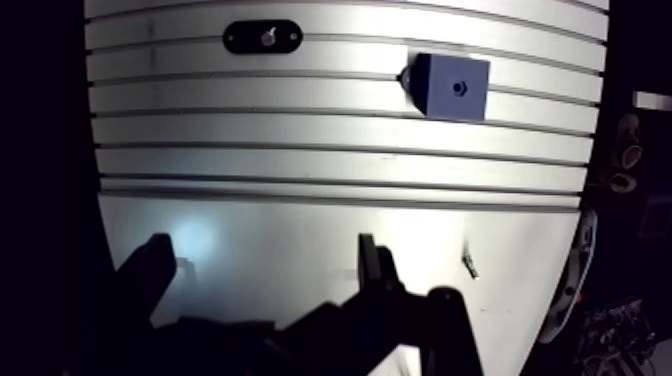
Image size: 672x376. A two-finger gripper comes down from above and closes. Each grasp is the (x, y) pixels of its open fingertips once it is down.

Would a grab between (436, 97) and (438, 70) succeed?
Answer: No

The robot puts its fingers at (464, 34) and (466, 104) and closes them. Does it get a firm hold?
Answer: No

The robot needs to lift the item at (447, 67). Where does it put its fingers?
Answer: [[440, 119], [445, 49]]

